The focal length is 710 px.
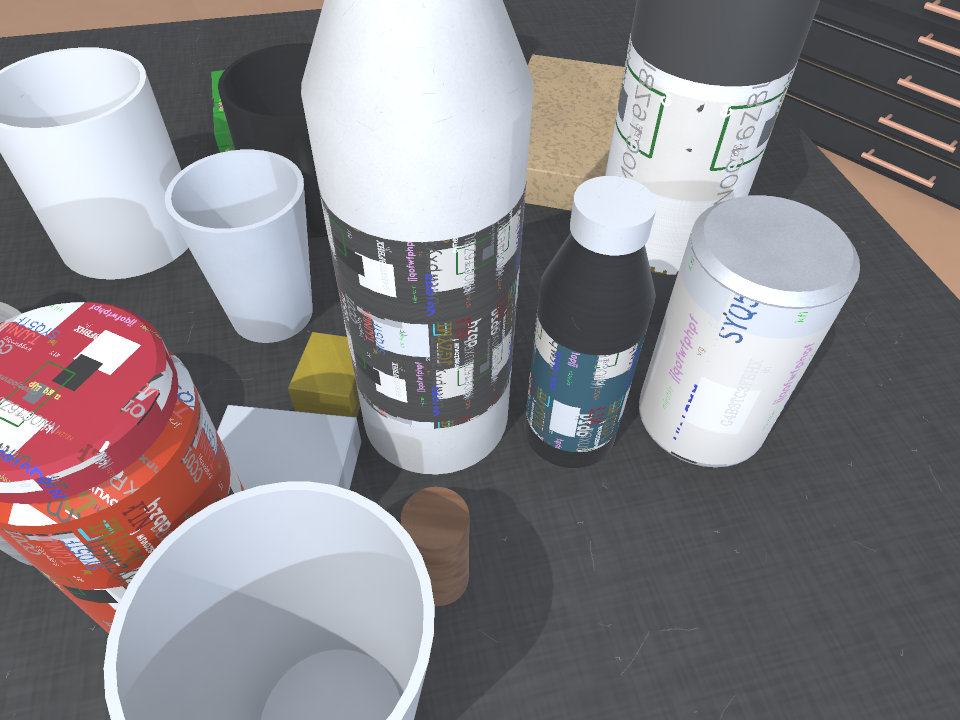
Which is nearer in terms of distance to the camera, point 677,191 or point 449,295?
point 449,295

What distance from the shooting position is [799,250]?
28.1 cm

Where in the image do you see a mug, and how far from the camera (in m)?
[92, 160], 0.379 m

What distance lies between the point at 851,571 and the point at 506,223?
22.7cm

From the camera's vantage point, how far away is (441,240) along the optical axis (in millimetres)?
239

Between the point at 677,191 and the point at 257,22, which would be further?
the point at 257,22

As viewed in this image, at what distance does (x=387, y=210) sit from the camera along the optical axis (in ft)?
0.754

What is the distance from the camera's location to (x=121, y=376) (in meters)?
0.196

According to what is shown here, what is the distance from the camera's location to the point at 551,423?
33.5 cm

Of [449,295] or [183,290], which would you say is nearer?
[449,295]

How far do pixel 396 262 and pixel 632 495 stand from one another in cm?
17.6

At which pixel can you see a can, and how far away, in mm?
(743,325), 280 mm

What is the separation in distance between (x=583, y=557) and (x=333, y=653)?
11.7 cm

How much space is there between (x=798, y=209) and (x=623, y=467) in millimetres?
145

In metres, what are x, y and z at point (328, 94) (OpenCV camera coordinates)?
(-0.045, -0.079, 0.213)

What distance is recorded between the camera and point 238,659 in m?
0.257

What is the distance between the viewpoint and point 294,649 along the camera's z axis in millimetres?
284

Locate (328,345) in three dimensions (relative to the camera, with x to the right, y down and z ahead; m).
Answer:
(-0.079, -0.008, 0.375)

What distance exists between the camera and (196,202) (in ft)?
1.223
